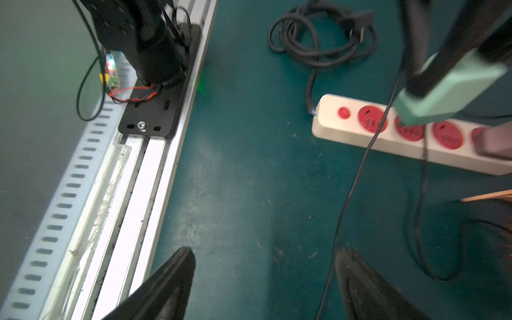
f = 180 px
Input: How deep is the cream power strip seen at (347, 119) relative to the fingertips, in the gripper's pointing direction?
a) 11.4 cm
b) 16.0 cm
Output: b
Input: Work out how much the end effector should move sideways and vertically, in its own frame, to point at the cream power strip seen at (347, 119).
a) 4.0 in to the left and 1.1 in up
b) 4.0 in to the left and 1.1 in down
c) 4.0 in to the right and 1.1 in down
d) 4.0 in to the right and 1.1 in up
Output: d
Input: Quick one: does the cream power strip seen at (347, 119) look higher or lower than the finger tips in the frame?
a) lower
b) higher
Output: b
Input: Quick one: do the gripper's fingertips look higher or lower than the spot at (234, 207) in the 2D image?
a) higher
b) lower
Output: b
